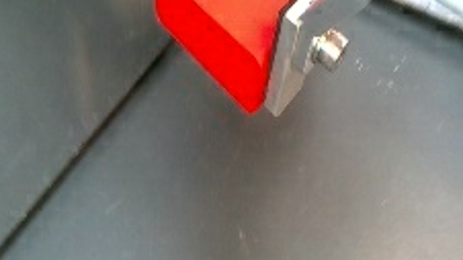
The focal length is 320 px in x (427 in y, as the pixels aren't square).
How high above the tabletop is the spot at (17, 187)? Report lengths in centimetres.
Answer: about 1.5 centimeters
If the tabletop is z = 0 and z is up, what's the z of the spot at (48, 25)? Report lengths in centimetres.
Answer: about 4.4 centimeters
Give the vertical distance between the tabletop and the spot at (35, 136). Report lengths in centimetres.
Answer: about 2.2 centimeters
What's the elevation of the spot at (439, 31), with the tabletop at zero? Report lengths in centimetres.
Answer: about 0.0 centimeters
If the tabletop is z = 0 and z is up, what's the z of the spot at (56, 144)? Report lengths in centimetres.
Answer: about 1.5 centimeters
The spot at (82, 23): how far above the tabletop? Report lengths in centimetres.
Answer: about 3.7 centimeters
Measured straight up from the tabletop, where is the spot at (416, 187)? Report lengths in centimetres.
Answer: about 0.0 centimeters
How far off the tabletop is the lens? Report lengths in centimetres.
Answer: about 15.5 centimeters
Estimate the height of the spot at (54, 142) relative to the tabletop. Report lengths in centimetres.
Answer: about 1.6 centimeters
